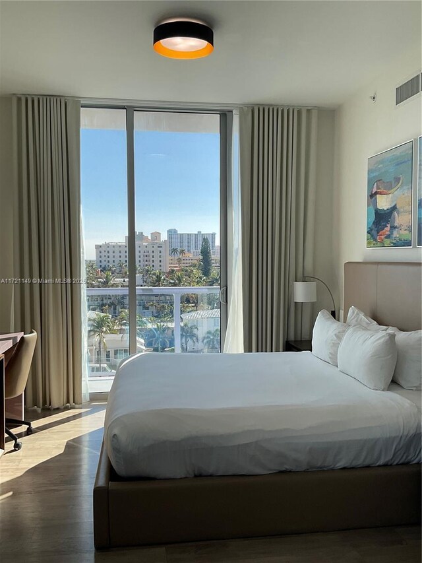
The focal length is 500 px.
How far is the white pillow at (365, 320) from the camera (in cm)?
382.6
